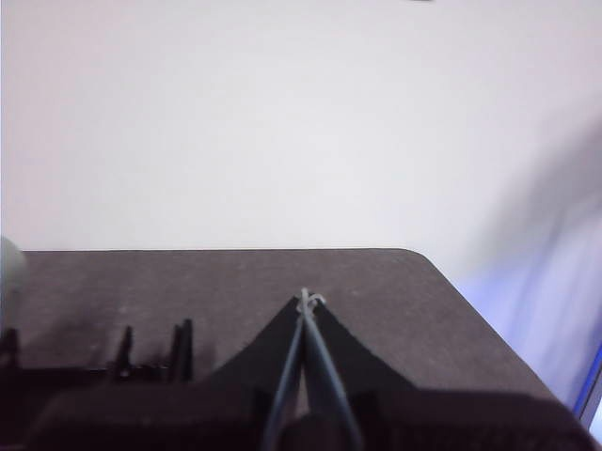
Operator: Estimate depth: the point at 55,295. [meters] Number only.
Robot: 0.629
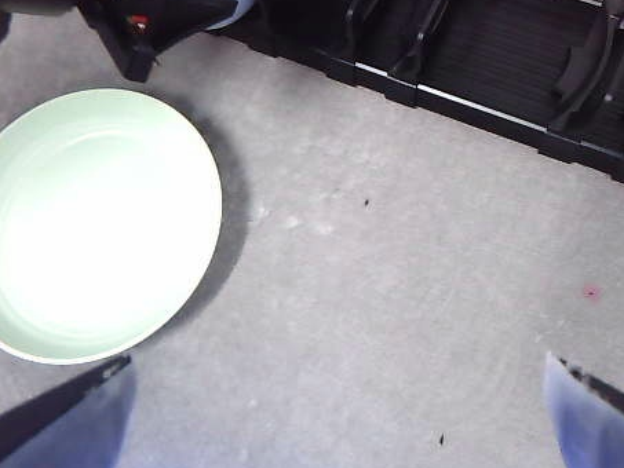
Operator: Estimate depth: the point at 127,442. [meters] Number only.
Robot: 0.417
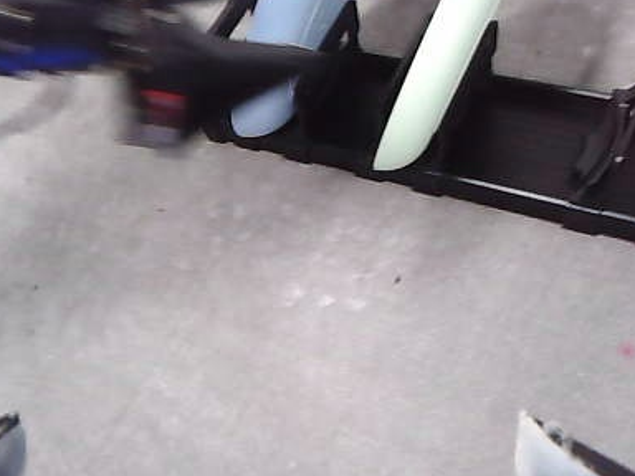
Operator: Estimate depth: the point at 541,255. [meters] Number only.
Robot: 0.538
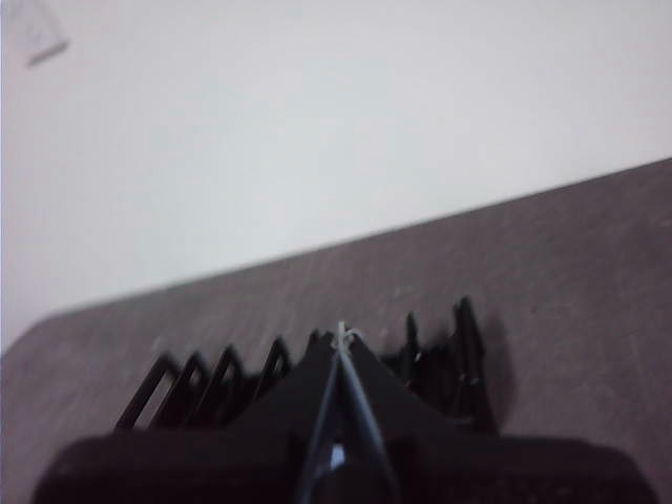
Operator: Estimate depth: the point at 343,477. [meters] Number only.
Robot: 0.083
